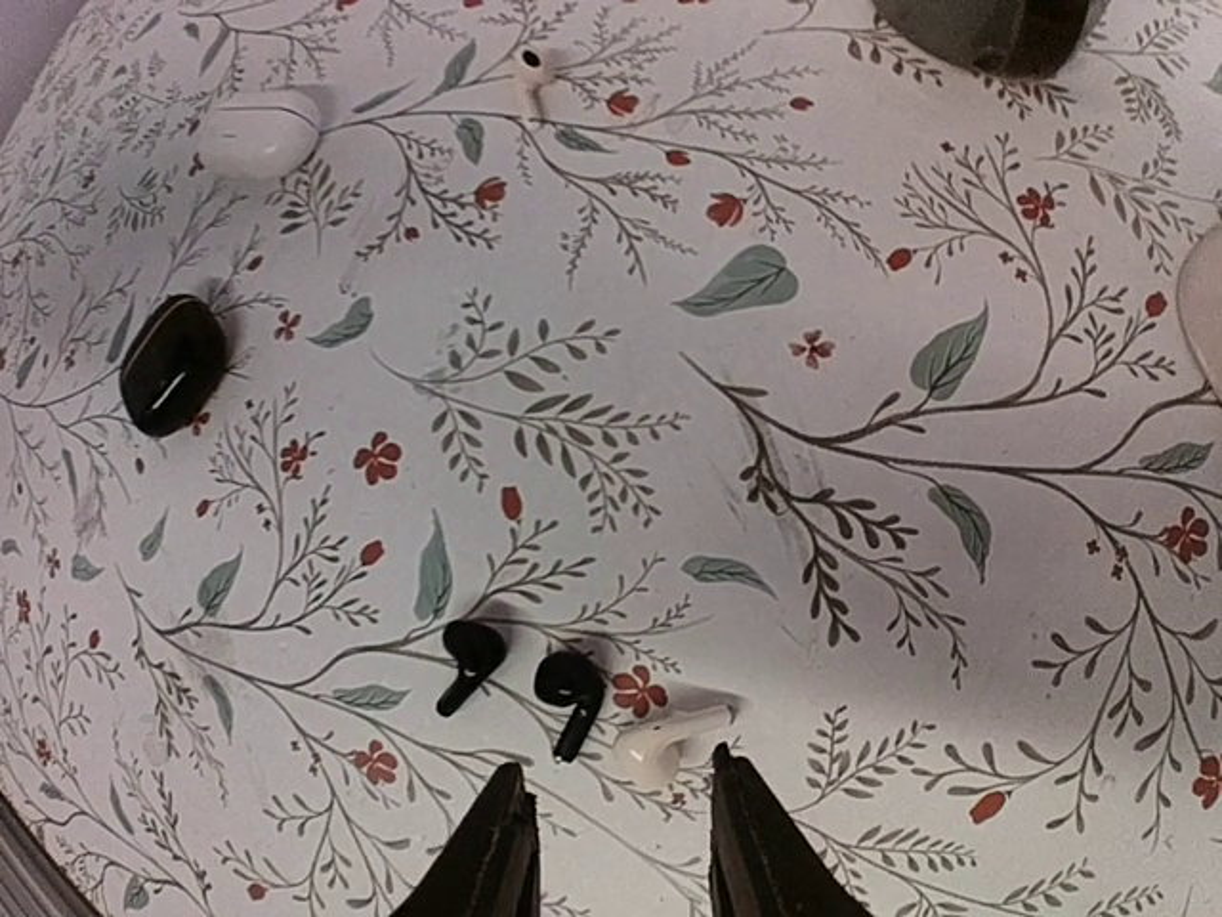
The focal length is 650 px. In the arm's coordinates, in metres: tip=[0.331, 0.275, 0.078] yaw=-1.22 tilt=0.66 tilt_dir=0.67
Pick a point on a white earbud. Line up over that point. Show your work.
White earbud: pixel (667, 738)
Where the gripper would land: (680, 710)
Gap right in the picture ≈ -0.002 m
Gap up in the picture ≈ -0.007 m
Picture right, in the arm's axes = (cos(yaw), sin(yaw)) = (cos(-1.22), sin(-1.22)) = (0.344, -0.939)
Picture up, in the arm's axes = (-sin(yaw), cos(yaw)) = (0.939, 0.344)
Move = gap right × picture right + gap up × picture up = -0.002 × (0.344, -0.939) + (-0.007) × (0.939, 0.344) = (-0.007, -0.001) m
New position = tip + move = (0.331, 0.275) + (-0.007, -0.001) = (0.324, 0.274) m
Distance to move = √((-0.007)² + (-0.001)²) = 0.007 m
Lined up already (within 0.02 m)? 0.007 < 0.02, so yes
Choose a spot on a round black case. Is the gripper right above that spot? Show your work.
Round black case: pixel (172, 360)
Where the gripper would land: (680, 710)
Gap right in the picture ≈ -0.178 m
Gap up in the picture ≈ 0.109 m
Picture right, in the arm's axes = (cos(yaw), sin(yaw)) = (cos(-1.22), sin(-1.22)) = (0.344, -0.939)
Picture up, in the arm's axes = (-sin(yaw), cos(yaw)) = (0.939, 0.344)
Move = gap right × picture right + gap up × picture up = -0.178 × (0.344, -0.939) + 0.109 × (0.939, 0.344) = (0.041, 0.205) m
New position = tip + move = (0.331, 0.275) + (0.041, 0.205) = (0.372, 0.480) m
Distance to move = √(0.041² + 0.205²) = 0.209 m
Lined up (within 0.02 m)? 0.209 ≥ 0.02, so no
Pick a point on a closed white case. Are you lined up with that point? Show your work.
Closed white case: pixel (258, 134)
Where the gripper would land: (680, 710)
Gap right in the picture ≈ -0.153 m
Gap up in the picture ≈ 0.201 m
Picture right, in the arm's axes = (cos(yaw), sin(yaw)) = (cos(-1.22), sin(-1.22)) = (0.344, -0.939)
Picture up, in the arm's axes = (-sin(yaw), cos(yaw)) = (0.939, 0.344)
Move = gap right × picture right + gap up × picture up = -0.153 × (0.344, -0.939) + 0.201 × (0.939, 0.344) = (0.136, 0.213) m
New position = tip + move = (0.331, 0.275) + (0.136, 0.213) = (0.467, 0.488) m
Distance to move = √(0.136² + 0.213²) = 0.253 m
Lined up (within 0.02 m)? 0.253 ≥ 0.02, so no
